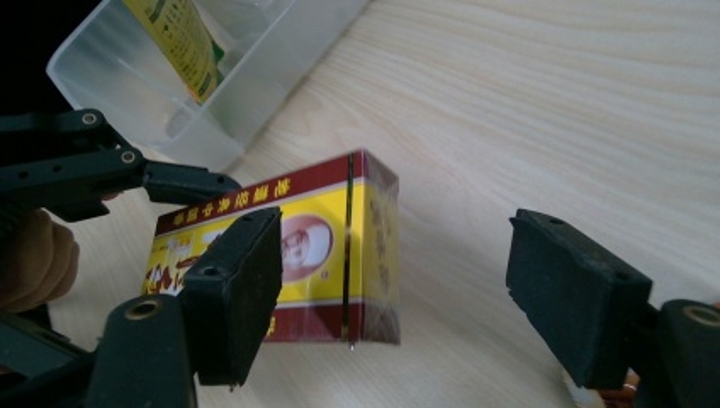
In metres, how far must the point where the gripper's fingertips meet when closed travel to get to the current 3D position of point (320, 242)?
0.022

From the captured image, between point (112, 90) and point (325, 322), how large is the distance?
30.8 cm

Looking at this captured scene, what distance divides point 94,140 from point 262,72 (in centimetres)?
12.3

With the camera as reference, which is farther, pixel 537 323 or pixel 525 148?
pixel 525 148

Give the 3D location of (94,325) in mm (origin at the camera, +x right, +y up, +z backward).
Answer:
(-193, -88, -266)

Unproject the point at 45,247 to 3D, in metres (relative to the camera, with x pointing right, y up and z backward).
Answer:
(-0.139, -0.019, -0.161)

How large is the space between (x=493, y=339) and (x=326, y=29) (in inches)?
9.30

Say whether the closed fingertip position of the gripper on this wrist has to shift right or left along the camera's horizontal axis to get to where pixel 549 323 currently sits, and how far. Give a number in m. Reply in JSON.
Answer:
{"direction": "right", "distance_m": 0.034}

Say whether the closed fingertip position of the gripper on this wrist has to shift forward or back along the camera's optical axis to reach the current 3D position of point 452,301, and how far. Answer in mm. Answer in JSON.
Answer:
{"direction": "forward", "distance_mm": 52}

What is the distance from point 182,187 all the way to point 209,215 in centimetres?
1.6

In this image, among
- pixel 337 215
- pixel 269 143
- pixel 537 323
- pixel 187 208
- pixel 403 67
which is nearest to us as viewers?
pixel 537 323

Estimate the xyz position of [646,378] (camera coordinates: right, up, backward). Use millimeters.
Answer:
(48, -29, -62)

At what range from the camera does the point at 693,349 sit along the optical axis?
5.4 centimetres

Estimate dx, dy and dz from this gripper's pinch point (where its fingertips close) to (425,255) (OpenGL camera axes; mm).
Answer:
(23, -18, -67)

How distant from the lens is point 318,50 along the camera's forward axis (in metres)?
0.278

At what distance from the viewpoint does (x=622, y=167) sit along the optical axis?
0.158m

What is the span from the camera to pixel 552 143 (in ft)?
0.579

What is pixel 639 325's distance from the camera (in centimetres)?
6.6

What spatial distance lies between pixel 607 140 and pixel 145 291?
21.4 cm

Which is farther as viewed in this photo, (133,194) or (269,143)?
(133,194)

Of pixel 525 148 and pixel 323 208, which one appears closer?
pixel 323 208

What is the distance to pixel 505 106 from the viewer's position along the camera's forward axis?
0.650 ft

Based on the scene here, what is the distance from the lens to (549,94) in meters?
0.189

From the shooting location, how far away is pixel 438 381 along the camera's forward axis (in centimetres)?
15.2

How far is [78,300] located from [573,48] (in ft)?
1.247

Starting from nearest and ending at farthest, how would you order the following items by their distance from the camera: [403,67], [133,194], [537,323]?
[537,323], [403,67], [133,194]

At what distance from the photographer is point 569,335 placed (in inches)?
2.99
